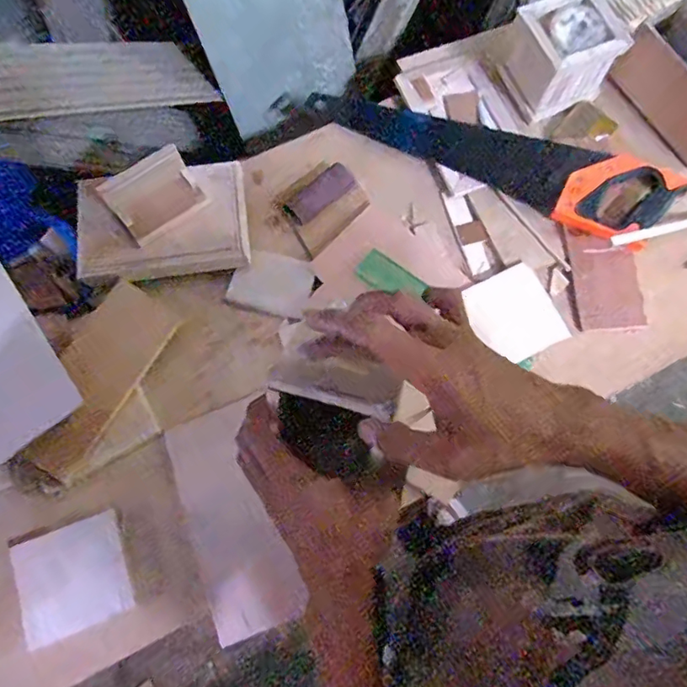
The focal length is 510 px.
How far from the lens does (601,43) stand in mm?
658

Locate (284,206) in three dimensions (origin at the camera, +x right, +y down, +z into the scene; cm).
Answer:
(-8.3, -19.1, 71.3)

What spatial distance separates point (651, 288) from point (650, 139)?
22.6 cm

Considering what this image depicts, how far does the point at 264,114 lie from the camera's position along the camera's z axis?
2.790 feet

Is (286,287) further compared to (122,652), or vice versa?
(286,287)

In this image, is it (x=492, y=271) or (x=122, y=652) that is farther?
(x=492, y=271)

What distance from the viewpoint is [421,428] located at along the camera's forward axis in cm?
34.0

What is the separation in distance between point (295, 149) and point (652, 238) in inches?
19.83

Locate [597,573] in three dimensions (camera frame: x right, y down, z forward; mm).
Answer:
(143, 130, 289)

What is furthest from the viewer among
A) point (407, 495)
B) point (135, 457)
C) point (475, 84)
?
point (475, 84)

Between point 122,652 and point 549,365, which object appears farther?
point 549,365

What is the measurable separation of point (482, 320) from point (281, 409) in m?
0.40

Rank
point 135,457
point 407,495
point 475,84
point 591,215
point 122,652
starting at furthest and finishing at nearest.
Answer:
point 475,84
point 591,215
point 135,457
point 122,652
point 407,495

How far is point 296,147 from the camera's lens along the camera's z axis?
0.73m

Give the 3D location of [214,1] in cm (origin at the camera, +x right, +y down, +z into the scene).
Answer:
(-18.2, -48.2, 72.0)

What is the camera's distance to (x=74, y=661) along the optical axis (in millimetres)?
547

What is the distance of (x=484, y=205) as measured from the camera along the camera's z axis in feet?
2.32

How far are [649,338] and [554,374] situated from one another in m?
0.14

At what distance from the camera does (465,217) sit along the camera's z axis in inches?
27.97

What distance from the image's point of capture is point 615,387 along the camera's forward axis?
652 mm

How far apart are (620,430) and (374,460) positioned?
0.15 meters

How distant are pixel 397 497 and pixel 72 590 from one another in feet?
1.50

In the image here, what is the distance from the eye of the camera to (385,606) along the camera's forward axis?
31.4 cm
